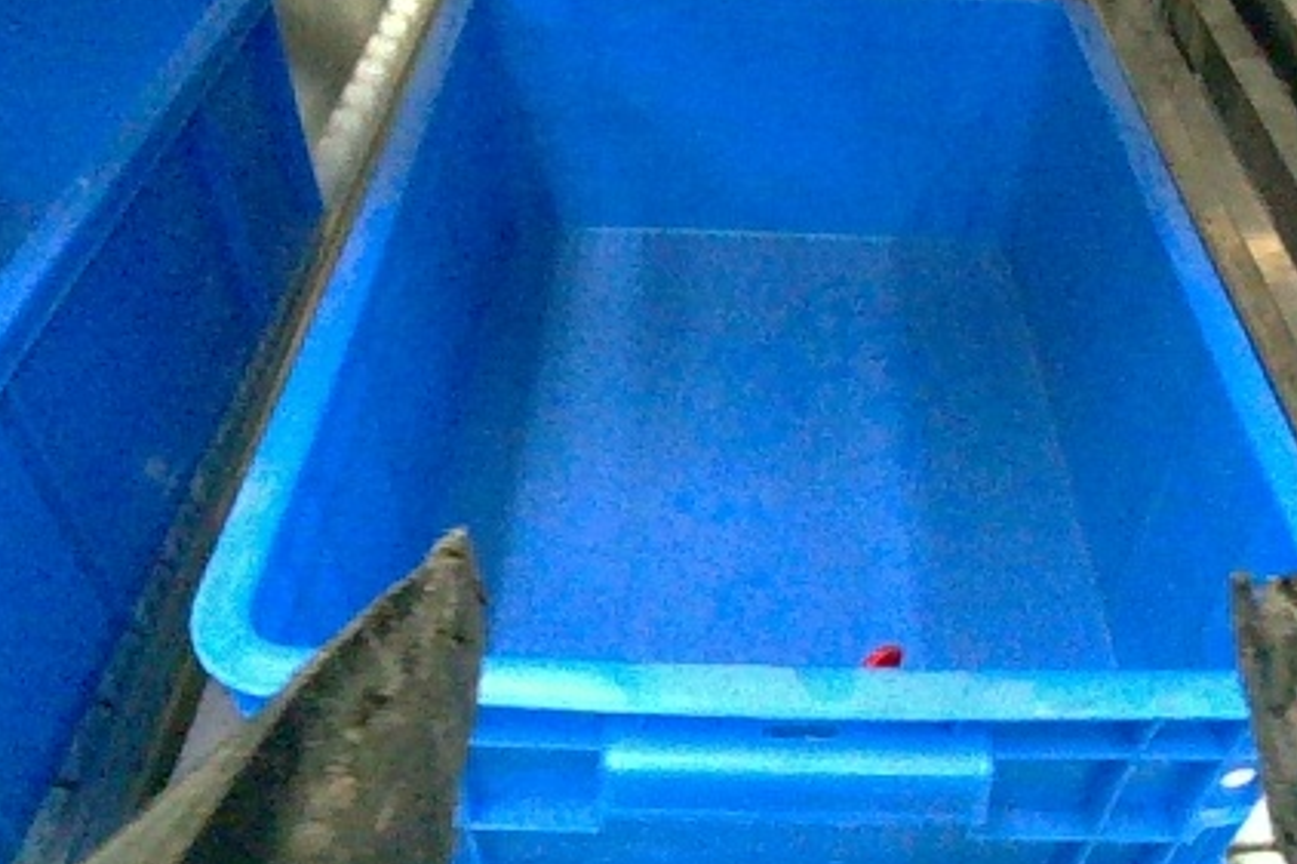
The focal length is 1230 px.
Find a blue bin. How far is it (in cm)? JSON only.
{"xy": [803, 336], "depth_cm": 71.0}
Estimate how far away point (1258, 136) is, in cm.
90.2
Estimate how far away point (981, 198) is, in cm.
76.0
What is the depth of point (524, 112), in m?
0.724
